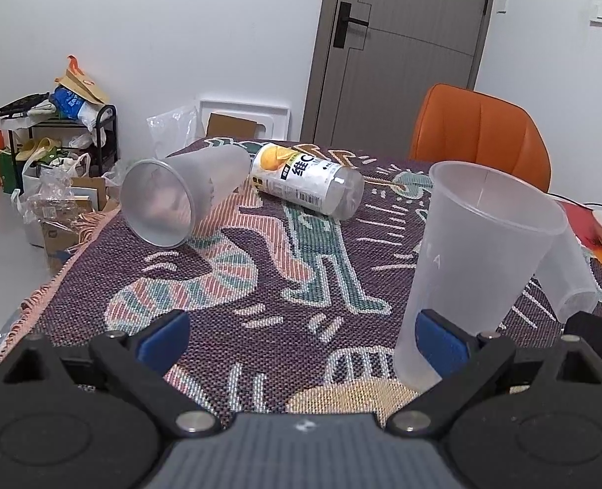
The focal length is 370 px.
[request] How far is the point at (379,179) from me, looking through this camera? A rough figure will do.
[reply] 542 mm
[request] does the point at (459,409) exceed 100 mm in distance from the camera
(yes/no)
[reply] no
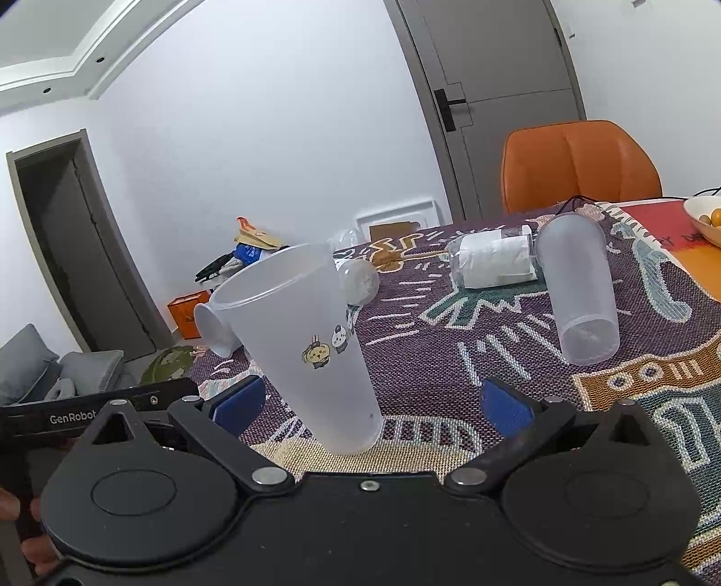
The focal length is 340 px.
[request] How far is the point at (253,29) from me, looking through this camera? A rough figure will do.
[reply] 1432 mm
[request] does the point at (524,125) exceed 2000 mm in distance from the camera
(yes/no)
[reply] no
